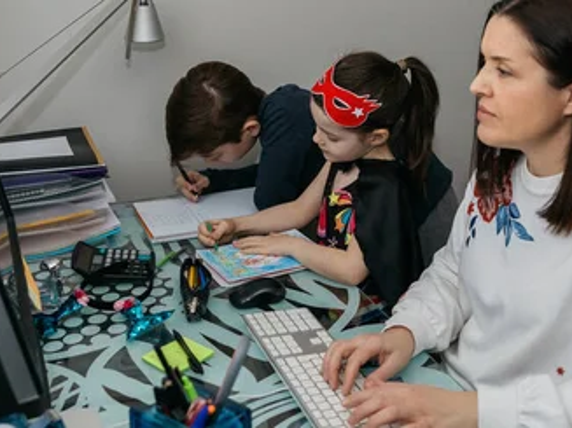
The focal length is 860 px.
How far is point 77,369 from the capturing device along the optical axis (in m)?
1.14

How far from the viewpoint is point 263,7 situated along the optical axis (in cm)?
213

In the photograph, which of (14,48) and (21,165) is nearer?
(21,165)

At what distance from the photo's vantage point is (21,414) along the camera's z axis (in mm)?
908

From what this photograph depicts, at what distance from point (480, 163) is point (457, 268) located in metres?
0.18

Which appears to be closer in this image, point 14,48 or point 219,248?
point 219,248

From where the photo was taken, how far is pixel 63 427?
3.07 feet

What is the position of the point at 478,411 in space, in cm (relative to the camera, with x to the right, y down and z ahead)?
(23, 24, 105)

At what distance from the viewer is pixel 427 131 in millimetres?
1610

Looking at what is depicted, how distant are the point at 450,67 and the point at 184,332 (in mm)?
1409

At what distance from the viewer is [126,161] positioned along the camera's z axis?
2.15m

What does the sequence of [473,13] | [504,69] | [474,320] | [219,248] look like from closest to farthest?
[504,69], [474,320], [219,248], [473,13]

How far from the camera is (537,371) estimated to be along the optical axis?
1218mm

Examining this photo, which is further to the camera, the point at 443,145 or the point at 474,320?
the point at 443,145

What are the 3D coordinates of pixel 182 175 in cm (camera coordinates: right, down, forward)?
(-22, -8, 188)

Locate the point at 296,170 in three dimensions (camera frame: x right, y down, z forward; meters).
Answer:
(0.02, -0.09, 1.84)

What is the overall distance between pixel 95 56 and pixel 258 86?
42 centimetres

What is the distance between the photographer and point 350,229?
5.08 ft

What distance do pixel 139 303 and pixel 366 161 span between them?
1.64 feet

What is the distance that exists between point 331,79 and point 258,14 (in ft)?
2.13

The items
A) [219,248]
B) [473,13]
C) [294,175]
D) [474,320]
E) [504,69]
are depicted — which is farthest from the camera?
[473,13]

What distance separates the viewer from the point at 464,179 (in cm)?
254

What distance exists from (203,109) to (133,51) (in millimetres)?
314
